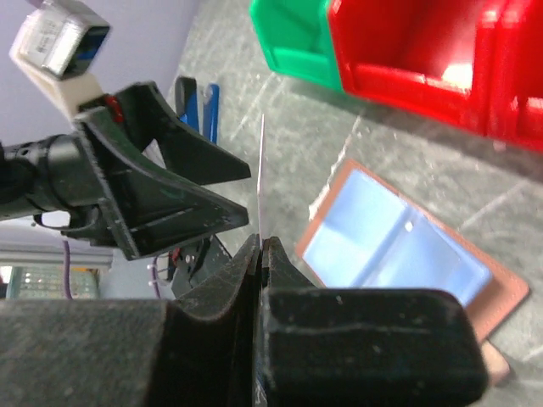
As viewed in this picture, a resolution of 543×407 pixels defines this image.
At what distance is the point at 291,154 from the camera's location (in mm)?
361

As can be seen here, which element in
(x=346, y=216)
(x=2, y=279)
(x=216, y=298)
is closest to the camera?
(x=216, y=298)

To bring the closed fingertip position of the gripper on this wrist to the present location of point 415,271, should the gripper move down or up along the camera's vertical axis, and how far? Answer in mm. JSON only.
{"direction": "down", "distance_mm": 31}

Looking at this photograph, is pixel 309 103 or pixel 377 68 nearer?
pixel 377 68

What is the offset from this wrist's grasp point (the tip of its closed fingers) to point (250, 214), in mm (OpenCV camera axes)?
(-29, 0, 250)

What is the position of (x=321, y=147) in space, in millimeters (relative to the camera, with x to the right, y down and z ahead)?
(43, -52, 328)

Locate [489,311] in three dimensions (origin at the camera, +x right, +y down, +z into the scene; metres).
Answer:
(0.124, 0.065, 0.194)

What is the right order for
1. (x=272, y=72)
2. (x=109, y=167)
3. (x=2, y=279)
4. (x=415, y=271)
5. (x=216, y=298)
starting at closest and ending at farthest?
1. (x=216, y=298)
2. (x=109, y=167)
3. (x=415, y=271)
4. (x=272, y=72)
5. (x=2, y=279)

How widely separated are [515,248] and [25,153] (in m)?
0.330

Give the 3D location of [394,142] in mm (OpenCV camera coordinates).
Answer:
(94, -47, 267)

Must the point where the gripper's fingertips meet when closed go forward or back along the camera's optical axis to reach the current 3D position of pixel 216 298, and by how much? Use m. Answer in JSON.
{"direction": "back", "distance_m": 0.071}

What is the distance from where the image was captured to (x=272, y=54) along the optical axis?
0.342 metres

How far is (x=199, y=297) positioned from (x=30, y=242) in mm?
808

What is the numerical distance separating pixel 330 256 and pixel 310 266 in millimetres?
27

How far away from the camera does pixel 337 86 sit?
0.278m

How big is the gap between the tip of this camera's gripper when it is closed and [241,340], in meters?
0.091

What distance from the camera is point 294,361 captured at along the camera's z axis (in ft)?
0.097

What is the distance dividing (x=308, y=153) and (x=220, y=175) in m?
0.104

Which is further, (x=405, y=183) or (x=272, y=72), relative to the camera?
(x=272, y=72)

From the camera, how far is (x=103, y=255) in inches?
30.94

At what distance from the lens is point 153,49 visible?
651mm

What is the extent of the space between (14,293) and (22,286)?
22 millimetres

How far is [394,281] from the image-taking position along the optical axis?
0.235 meters

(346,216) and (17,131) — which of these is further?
(17,131)

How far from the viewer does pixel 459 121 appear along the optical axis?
198mm

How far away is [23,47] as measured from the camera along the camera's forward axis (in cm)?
20.1

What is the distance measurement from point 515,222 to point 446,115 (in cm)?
7.6
